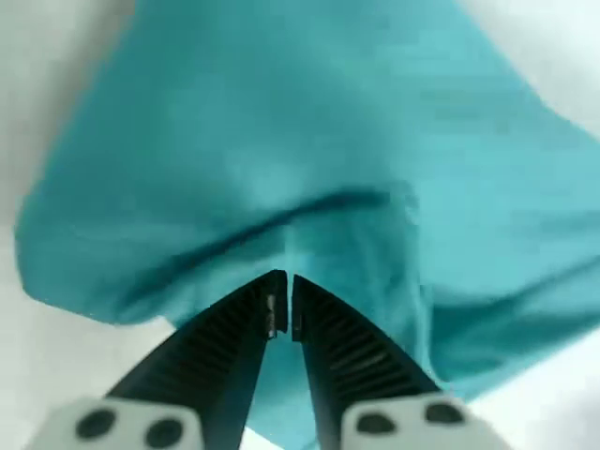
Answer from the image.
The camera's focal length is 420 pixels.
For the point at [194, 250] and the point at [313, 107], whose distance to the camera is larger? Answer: Farther: the point at [194, 250]
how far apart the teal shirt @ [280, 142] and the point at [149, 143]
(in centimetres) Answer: Looks like 4.3 cm.
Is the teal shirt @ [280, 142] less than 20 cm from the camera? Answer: Yes.
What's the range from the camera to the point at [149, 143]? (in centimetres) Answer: About 14.0 cm from the camera.
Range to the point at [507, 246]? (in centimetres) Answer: Estimated at 15.5 cm.
